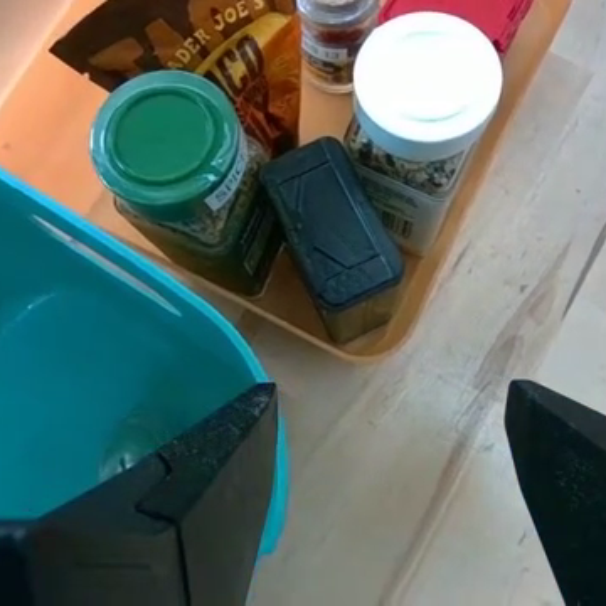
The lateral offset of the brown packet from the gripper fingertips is 0.053m left.
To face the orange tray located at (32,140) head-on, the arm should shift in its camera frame up.
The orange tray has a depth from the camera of 0.280m.
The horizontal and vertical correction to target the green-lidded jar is 0.058m left and 0.042m up.
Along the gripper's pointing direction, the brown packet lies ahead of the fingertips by 0.112m.
